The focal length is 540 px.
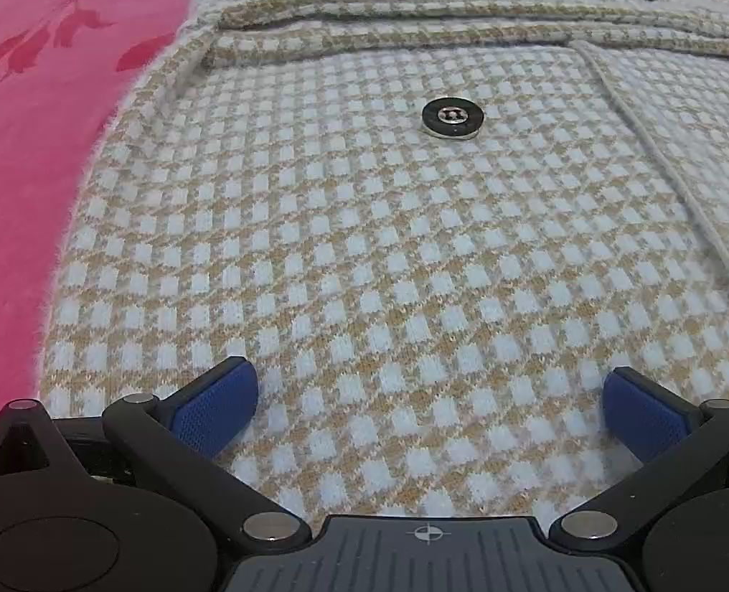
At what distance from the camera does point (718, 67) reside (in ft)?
0.864

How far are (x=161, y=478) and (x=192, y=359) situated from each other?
0.076 m

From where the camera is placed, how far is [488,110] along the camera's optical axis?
0.743 ft

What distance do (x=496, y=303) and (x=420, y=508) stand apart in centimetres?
6.6

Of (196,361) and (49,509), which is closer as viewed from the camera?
(49,509)

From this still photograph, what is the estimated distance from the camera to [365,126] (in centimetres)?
21.7

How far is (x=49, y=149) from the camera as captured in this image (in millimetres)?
226

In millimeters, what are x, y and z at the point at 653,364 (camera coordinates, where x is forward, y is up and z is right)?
(138, -21, 82)

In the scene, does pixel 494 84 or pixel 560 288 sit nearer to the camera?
pixel 560 288

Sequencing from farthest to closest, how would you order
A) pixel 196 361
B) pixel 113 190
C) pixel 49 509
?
pixel 113 190 > pixel 196 361 > pixel 49 509

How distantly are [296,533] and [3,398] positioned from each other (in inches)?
5.22

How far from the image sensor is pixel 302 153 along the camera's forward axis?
20.6 centimetres

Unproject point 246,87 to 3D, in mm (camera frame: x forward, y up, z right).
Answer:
(244, 99, -59)

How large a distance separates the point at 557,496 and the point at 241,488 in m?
0.081

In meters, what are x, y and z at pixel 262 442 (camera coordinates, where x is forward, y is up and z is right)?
(0.133, -0.037, -0.027)

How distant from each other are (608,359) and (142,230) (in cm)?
15.6

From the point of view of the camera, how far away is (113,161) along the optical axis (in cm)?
18.1

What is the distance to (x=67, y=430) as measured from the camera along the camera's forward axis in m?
0.088

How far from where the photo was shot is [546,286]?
158mm

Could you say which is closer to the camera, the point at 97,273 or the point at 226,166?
the point at 97,273

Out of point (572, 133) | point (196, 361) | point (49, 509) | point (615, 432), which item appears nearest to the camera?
point (49, 509)

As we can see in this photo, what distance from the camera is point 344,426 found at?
0.135 m

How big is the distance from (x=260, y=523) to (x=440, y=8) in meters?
0.273
